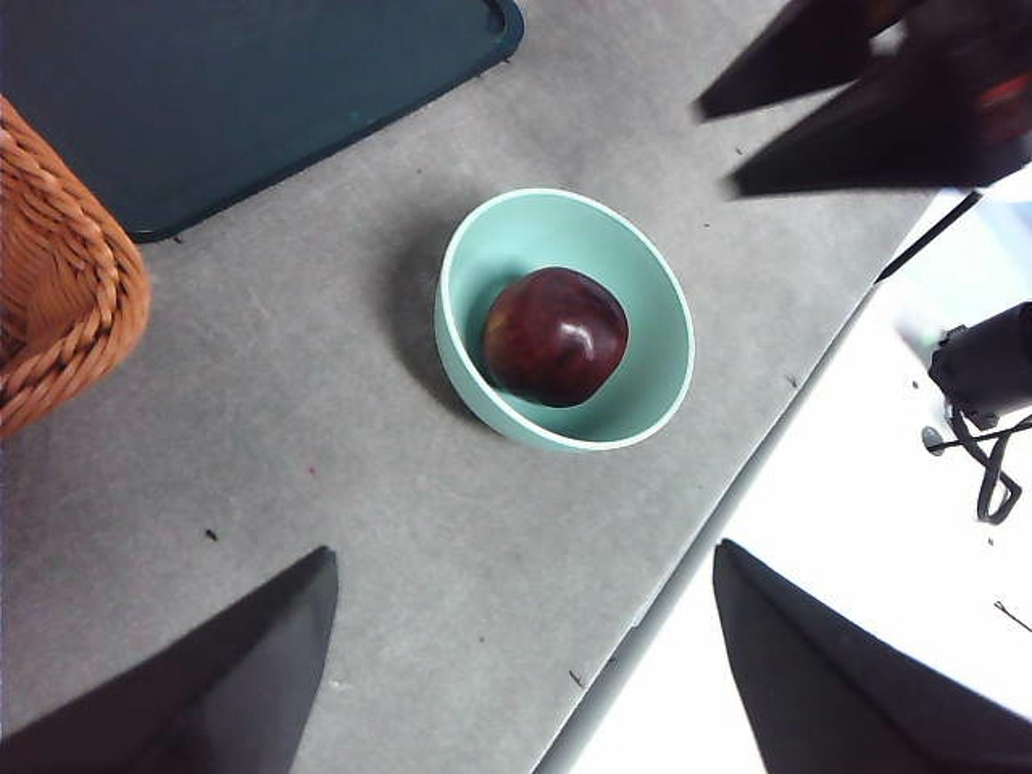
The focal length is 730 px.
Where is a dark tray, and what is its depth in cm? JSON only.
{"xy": [181, 105], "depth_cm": 31.8}
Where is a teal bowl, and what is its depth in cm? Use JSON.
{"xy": [524, 233], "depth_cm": 34.6}
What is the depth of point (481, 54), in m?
0.404
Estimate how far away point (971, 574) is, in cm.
43.8
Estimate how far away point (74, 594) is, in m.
0.247
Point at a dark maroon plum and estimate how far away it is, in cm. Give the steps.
Position in the image: (557, 326)
Opposite edges: (492, 306), (614, 367)
Span in the image = √((614 - 492)² + (367 - 306)²) = 136 px
True span ≈ 5.9 cm
Depth = focal length × true span / span in the image = 730 × 5.9 / 136 = 31.7 cm
